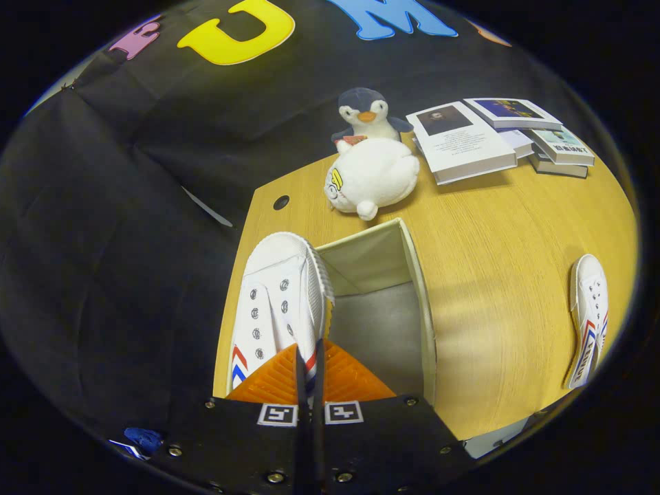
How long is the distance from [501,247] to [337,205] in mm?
328

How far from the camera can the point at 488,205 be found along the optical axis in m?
0.328

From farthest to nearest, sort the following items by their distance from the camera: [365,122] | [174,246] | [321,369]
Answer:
[174,246]
[365,122]
[321,369]

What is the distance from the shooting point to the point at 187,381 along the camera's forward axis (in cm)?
60.1

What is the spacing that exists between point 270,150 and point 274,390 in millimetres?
780

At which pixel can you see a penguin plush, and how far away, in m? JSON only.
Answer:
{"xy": [367, 113], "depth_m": 0.372}

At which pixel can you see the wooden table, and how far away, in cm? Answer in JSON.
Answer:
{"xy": [502, 275], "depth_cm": 26.4}

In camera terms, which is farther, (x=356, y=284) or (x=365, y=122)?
(x=365, y=122)

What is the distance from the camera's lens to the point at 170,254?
698 mm

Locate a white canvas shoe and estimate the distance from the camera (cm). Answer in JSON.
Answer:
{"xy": [276, 302], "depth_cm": 14.8}

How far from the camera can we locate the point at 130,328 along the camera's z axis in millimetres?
486

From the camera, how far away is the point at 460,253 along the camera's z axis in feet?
1.046

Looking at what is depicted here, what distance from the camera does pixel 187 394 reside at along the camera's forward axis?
57.0cm

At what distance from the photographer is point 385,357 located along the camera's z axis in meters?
0.281

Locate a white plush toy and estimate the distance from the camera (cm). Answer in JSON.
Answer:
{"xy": [372, 177], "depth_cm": 37.4}

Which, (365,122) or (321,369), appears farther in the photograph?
(365,122)

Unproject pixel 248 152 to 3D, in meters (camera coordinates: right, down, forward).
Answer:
(-0.276, -0.384, 0.690)

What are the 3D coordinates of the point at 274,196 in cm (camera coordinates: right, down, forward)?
(-17.5, -18.8, 69.5)

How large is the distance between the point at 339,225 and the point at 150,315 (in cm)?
73.1

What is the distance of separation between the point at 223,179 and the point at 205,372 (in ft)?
3.040

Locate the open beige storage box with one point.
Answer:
(421, 302)

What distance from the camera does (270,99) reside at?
516 millimetres
